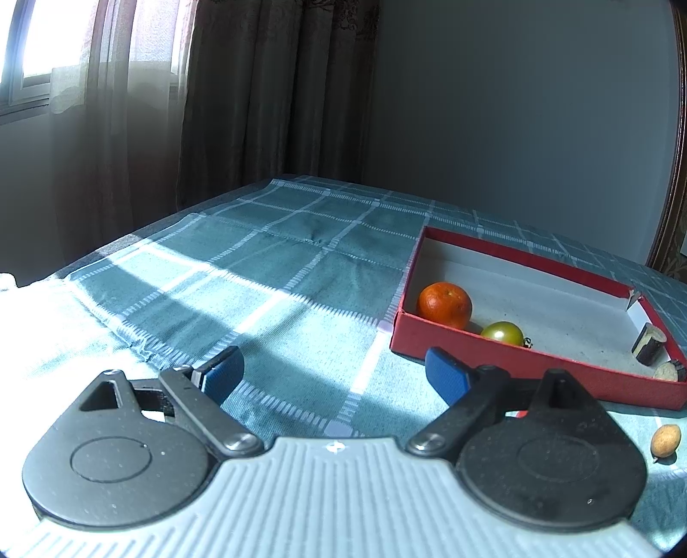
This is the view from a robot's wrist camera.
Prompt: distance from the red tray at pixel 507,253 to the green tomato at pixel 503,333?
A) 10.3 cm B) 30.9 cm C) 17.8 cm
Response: C

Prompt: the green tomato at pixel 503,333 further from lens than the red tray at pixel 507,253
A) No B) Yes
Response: A

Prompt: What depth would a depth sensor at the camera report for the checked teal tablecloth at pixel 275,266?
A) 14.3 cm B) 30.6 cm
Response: B

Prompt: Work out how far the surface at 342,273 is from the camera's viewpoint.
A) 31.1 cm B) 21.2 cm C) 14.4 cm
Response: A

